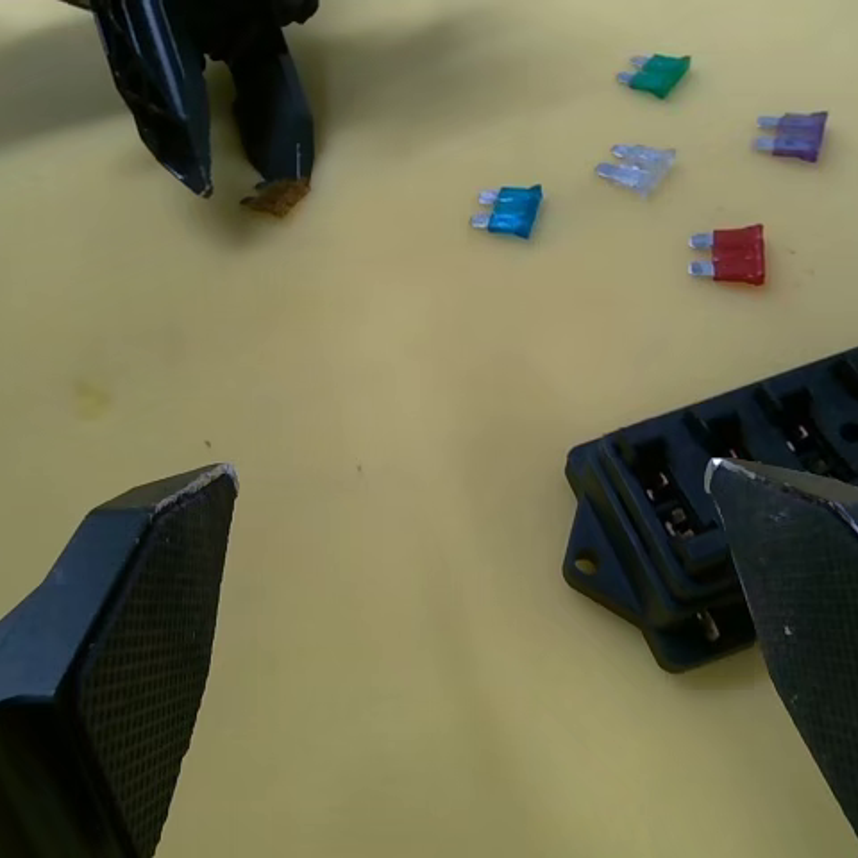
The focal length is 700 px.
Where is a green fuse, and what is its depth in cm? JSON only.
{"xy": [658, 72], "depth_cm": 23.1}
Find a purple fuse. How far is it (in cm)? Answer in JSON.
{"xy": [798, 138], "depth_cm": 20.9}
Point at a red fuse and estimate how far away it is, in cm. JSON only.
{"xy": [739, 249], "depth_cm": 18.8}
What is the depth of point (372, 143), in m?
0.238
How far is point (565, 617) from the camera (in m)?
0.149
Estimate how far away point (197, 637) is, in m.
0.086
